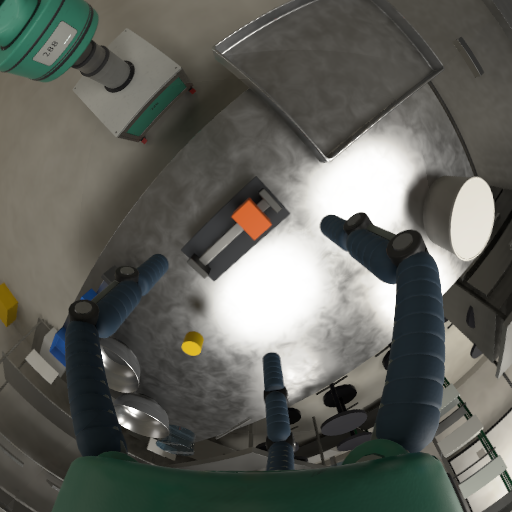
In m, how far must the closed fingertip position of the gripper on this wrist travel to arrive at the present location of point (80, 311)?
0.117

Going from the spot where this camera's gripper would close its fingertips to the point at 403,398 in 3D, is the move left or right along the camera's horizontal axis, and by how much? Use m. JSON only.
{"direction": "right", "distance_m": 0.033}

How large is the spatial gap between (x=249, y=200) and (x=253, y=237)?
0.077 metres

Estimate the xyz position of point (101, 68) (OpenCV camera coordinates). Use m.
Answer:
(-0.662, -0.804, 0.563)

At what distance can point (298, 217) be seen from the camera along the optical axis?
1.935 ft

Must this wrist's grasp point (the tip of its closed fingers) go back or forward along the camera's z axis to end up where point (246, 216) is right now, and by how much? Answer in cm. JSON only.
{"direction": "forward", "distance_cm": 28.7}

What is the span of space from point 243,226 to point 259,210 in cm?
4.7

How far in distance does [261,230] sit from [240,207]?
0.210ft

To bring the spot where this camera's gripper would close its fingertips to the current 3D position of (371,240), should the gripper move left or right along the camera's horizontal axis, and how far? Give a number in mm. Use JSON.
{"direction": "right", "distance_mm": 51}

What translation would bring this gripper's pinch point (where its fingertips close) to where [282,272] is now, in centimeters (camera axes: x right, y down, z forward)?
(7.8, 2.2, 47.8)

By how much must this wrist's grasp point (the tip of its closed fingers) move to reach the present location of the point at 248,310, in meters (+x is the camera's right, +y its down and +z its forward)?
(-0.021, 0.144, 0.520)

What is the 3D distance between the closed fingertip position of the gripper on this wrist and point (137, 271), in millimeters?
83

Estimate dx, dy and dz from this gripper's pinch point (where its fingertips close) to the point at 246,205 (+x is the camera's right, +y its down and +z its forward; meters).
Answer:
(-0.017, -0.126, 0.279)

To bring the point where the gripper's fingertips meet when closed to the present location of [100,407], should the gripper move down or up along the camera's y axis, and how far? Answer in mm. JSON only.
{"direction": "down", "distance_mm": 20}

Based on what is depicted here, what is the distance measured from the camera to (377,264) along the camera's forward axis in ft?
0.251

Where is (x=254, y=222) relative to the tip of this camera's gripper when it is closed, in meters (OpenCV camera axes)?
(-0.001, -0.093, 0.291)

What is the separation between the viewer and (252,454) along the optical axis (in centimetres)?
116.1

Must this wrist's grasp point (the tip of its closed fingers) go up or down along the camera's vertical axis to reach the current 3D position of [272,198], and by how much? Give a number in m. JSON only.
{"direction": "up", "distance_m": 0.147}

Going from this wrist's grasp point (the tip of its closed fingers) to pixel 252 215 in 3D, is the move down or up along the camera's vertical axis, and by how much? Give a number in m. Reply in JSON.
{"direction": "up", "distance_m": 0.107}

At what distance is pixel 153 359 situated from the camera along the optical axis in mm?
765
